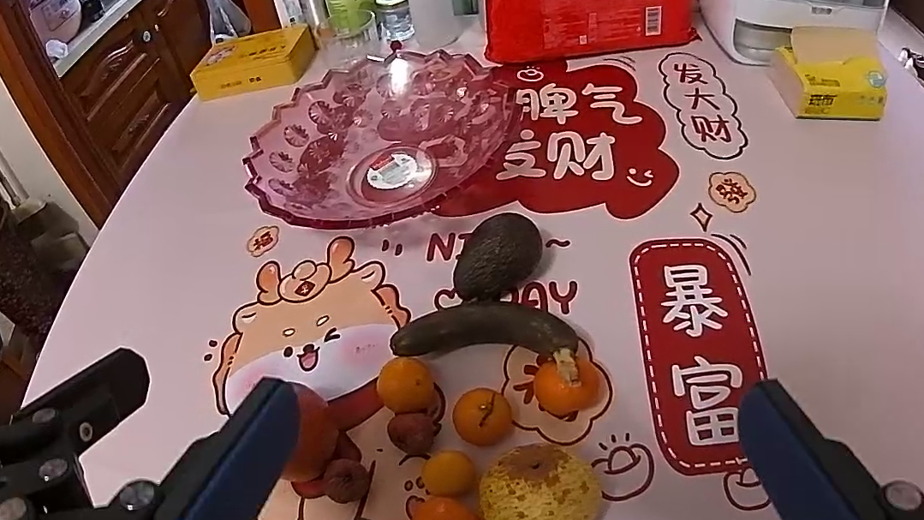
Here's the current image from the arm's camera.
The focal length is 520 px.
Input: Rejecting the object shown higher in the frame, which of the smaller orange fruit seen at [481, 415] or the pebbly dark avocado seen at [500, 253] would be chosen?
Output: the smaller orange fruit
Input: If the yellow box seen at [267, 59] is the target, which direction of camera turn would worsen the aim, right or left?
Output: right
